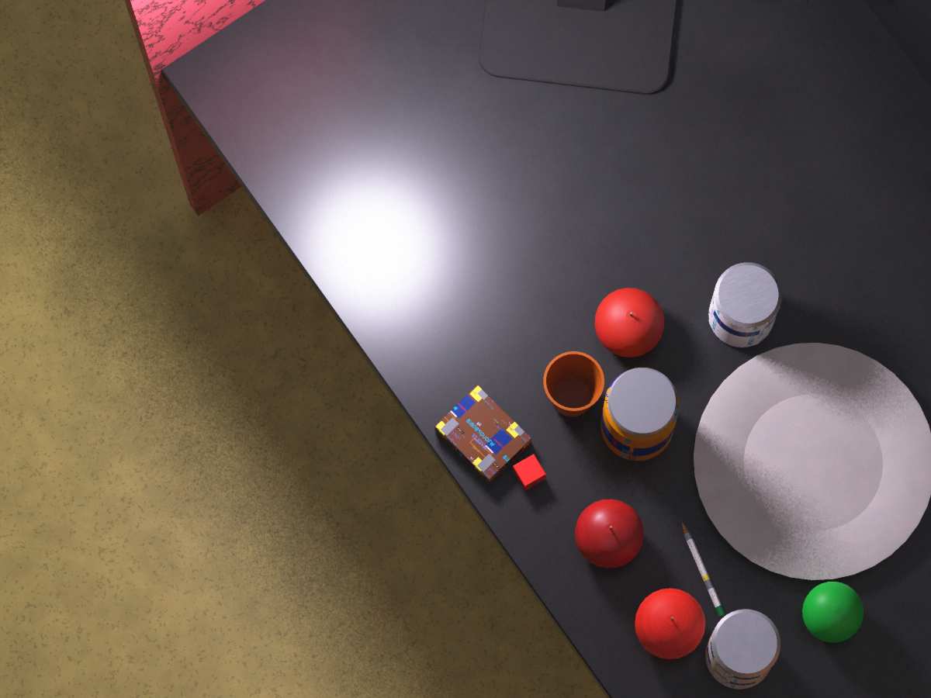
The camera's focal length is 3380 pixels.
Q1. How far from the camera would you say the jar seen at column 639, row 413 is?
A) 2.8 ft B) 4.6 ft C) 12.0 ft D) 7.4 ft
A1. C)

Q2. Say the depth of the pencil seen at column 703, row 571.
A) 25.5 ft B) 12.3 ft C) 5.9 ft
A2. B)

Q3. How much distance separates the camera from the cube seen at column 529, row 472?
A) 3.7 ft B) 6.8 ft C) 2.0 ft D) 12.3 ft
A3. D)

